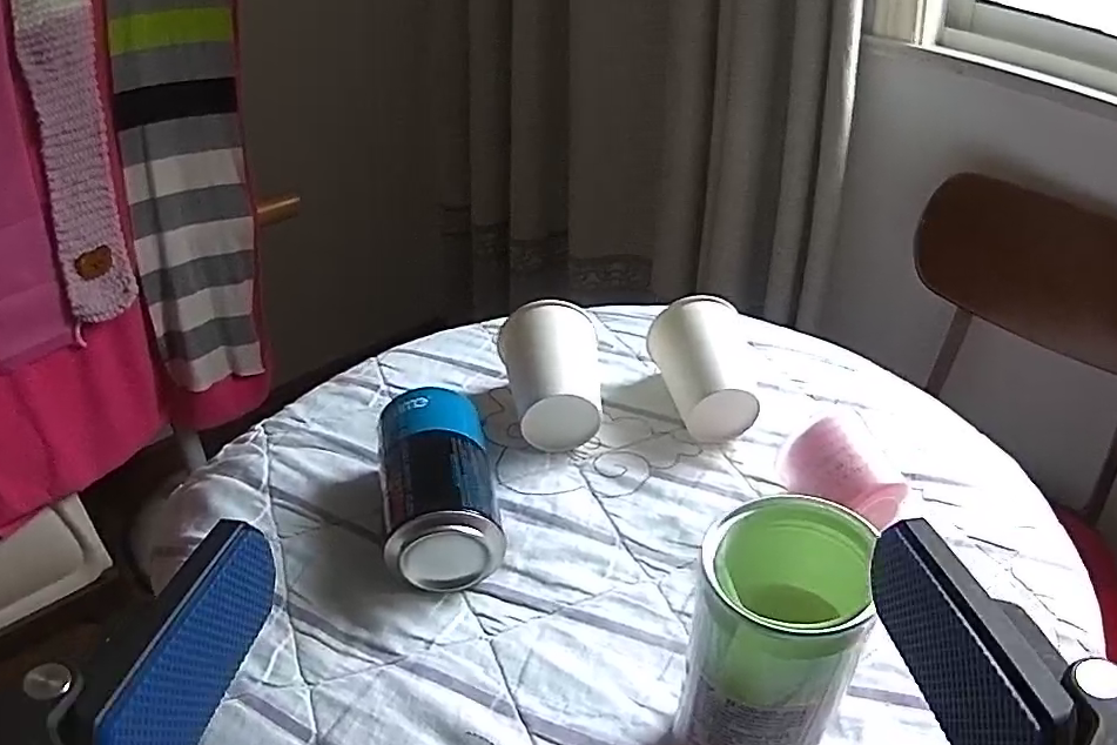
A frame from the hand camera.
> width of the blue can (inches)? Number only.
2.3
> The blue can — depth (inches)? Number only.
14.3
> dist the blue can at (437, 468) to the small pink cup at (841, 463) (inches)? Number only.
8.7
